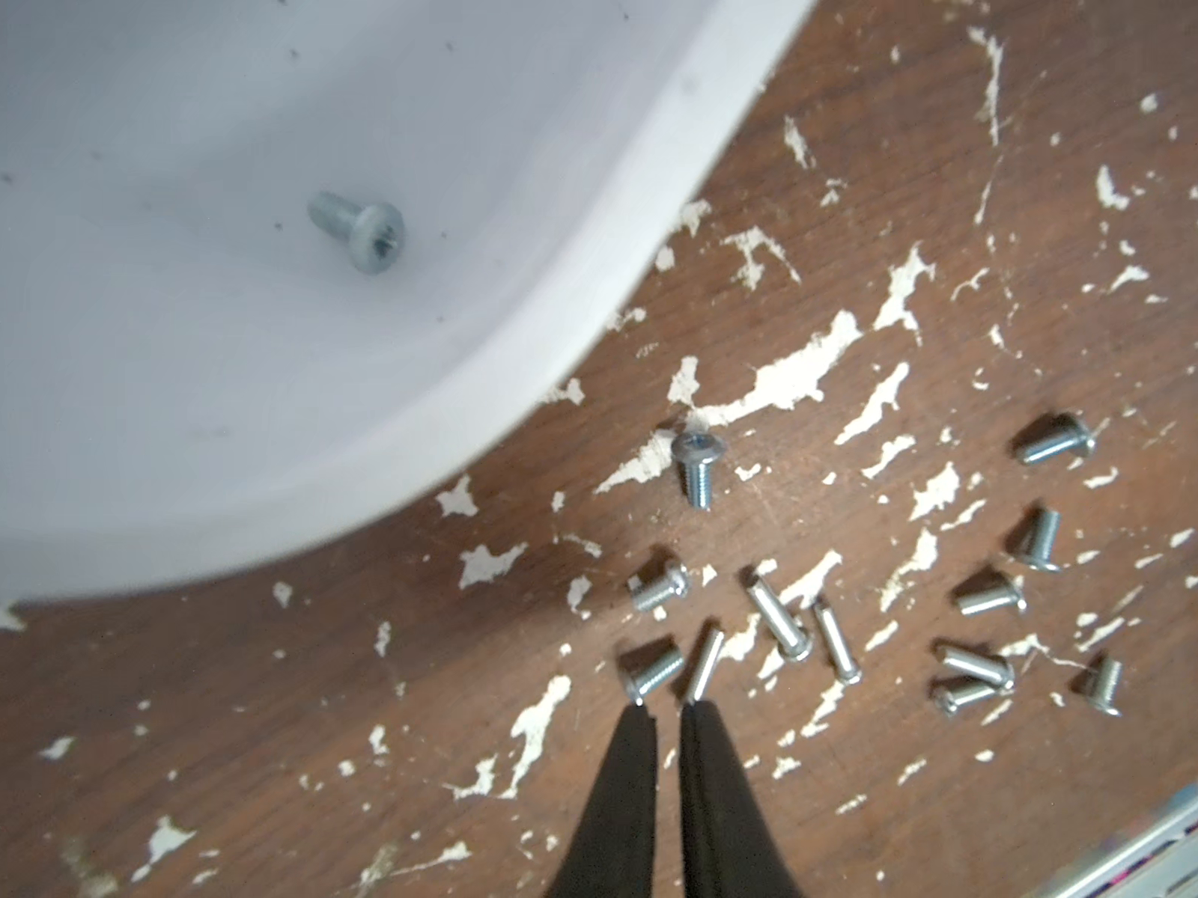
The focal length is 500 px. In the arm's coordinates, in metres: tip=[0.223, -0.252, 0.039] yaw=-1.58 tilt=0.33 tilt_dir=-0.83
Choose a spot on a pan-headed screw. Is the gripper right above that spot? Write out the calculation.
Pan-headed screw: at (791, 637)
Spot straight below the gripper: (632, 636)
Error right in the picture ~ 0.039 m
Error up in the picture ~ -0.002 m
Picture right, in the arm's axes = (cos(yaw), sin(yaw)) = (cos(-1.58), sin(-1.58)) = (-0.009, -1.000)
Picture up, in the arm's axes = (-sin(yaw), cos(yaw)) = (1.000, -0.009)
Move = error right * picture right + error up * picture up = 0.039 * (-0.009, -1.000) + (-0.002) * (1.000, -0.009) = (-0.002, -0.039) m
Goal = tip + move = (0.223, -0.252) + (-0.002, -0.039) = (0.221, -0.291) m
Distance to move = sqrt((-0.002)**2 + (-0.039)**2) = 0.039 m
Lined up (within 0.02 m)? 0.039 >= 0.02, so no
